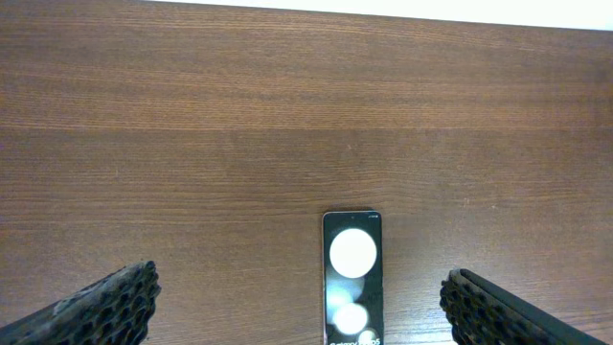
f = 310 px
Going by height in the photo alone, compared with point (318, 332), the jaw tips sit higher.
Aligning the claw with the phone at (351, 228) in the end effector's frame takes 0.053 m to the right and 0.146 m down.
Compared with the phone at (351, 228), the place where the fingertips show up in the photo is lower.
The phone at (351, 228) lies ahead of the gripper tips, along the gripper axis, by 0.228 m.
